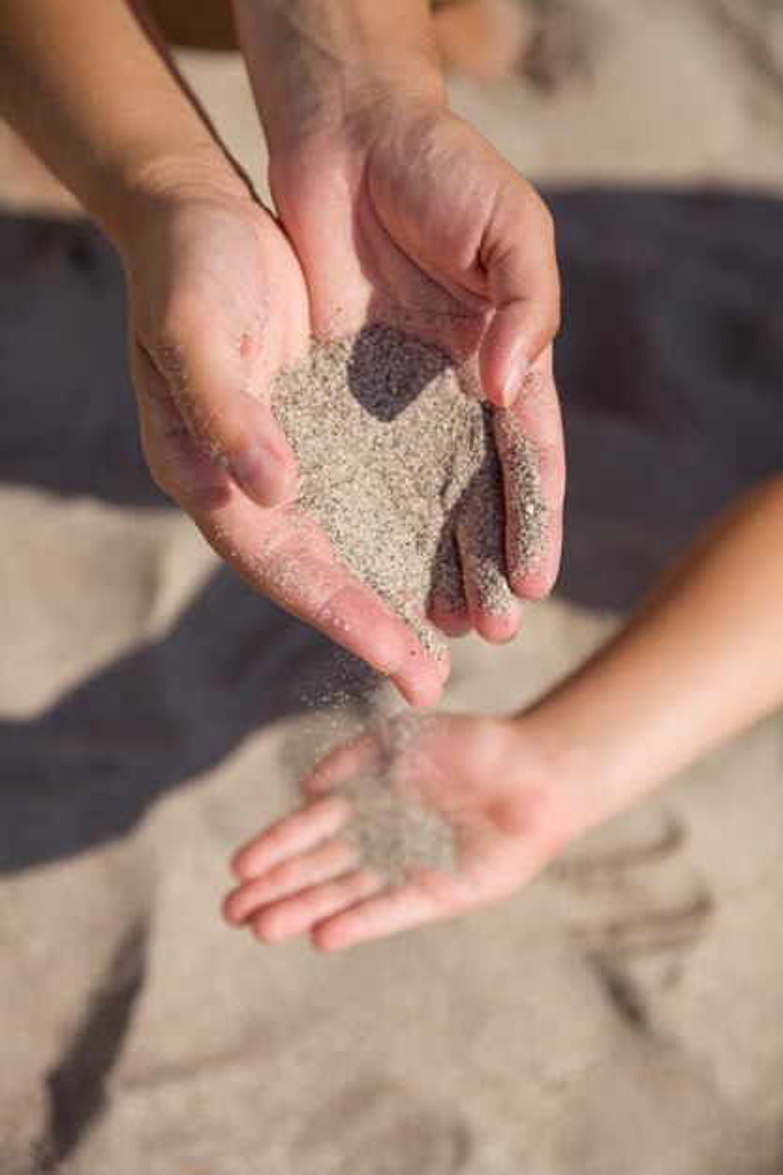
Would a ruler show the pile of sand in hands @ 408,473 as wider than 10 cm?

Nope

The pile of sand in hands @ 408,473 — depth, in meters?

0.595 m

